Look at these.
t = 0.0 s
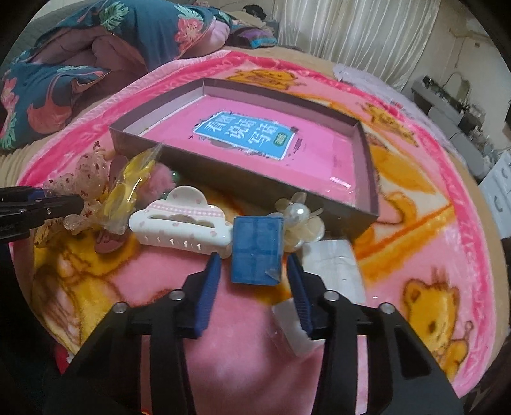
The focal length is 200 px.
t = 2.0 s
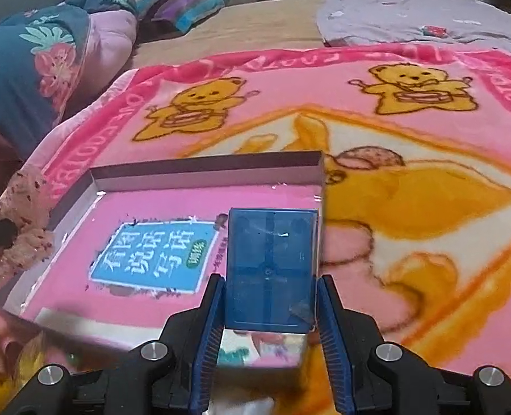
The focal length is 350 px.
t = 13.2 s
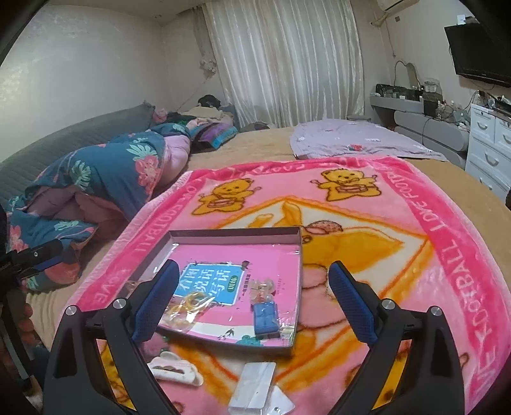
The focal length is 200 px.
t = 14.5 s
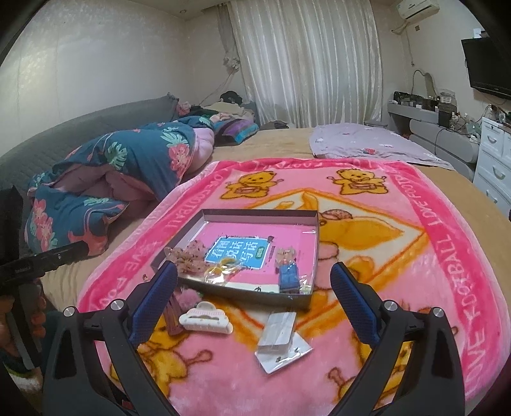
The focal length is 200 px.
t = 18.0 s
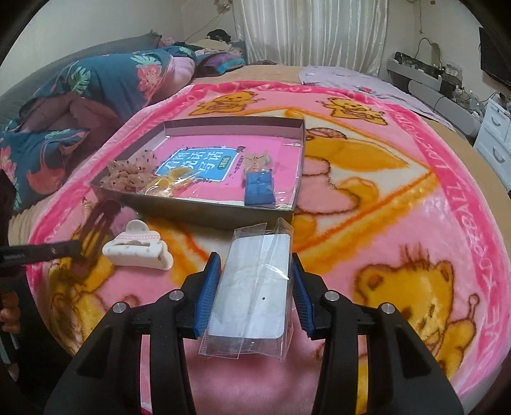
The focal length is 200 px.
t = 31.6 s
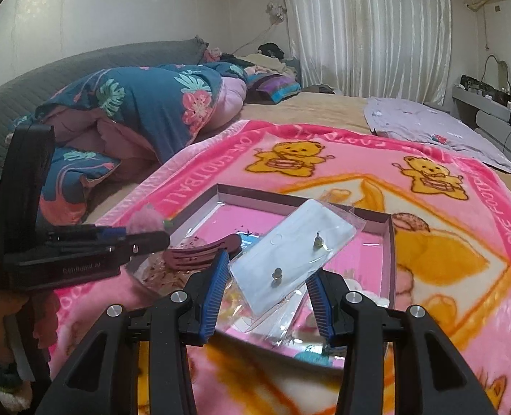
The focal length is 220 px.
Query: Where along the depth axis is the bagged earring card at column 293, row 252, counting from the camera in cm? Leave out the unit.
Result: 10.8
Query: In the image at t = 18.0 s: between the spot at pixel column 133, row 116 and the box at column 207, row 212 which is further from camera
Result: spot at pixel column 133, row 116
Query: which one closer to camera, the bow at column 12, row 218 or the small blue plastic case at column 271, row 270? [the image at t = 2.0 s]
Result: small blue plastic case
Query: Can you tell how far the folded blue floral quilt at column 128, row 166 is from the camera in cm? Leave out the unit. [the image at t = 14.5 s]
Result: 54.1
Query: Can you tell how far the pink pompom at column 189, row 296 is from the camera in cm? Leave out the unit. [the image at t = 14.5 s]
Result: 28.2
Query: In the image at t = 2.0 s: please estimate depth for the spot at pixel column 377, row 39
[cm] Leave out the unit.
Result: 67.8
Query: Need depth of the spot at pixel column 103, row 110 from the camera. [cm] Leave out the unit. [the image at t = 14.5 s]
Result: 115.0
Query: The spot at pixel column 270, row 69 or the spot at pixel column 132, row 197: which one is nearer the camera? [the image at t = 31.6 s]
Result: spot at pixel column 132, row 197
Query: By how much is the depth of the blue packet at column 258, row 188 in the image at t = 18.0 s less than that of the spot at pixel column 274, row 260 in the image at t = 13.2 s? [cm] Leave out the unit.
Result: 13.9
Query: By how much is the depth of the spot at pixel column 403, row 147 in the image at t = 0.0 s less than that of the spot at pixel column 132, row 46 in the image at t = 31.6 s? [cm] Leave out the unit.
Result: 80.4
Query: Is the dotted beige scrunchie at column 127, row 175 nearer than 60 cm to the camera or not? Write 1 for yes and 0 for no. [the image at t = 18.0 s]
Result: 1
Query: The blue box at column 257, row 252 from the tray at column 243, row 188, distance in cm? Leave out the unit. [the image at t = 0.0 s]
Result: 6.5
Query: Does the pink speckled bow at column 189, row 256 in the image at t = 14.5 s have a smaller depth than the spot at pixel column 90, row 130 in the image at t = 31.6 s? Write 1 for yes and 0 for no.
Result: 1
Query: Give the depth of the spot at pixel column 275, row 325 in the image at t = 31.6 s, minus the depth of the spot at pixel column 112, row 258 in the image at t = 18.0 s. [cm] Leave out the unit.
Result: 4.0
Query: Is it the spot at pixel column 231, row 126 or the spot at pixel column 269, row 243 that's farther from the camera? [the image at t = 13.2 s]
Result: spot at pixel column 231, row 126
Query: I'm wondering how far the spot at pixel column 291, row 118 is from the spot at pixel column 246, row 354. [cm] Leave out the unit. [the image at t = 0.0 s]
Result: 32.2
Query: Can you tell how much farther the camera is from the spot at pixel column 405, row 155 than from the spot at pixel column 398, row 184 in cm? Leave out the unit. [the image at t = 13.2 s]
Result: 15.6
